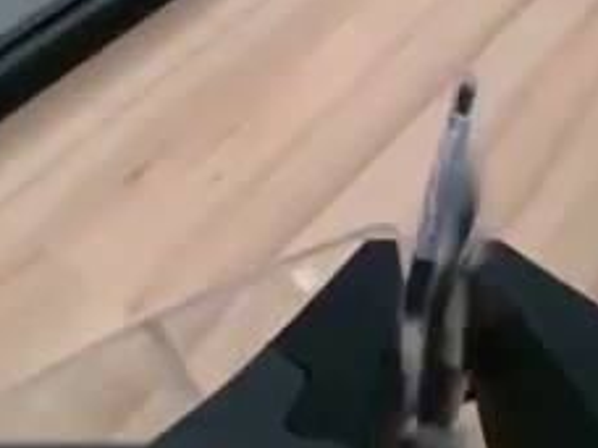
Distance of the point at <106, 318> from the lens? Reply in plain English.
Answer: The point at <106, 318> sits 11.2 inches from the camera.
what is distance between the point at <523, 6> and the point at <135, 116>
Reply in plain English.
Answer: The vector from the point at <523, 6> to the point at <135, 116> has a length of 7.0 inches.
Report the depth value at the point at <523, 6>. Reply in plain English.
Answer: The depth of the point at <523, 6> is 14.5 inches.
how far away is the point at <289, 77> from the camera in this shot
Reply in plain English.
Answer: In camera coordinates, the point at <289, 77> has a depth of 13.8 inches.
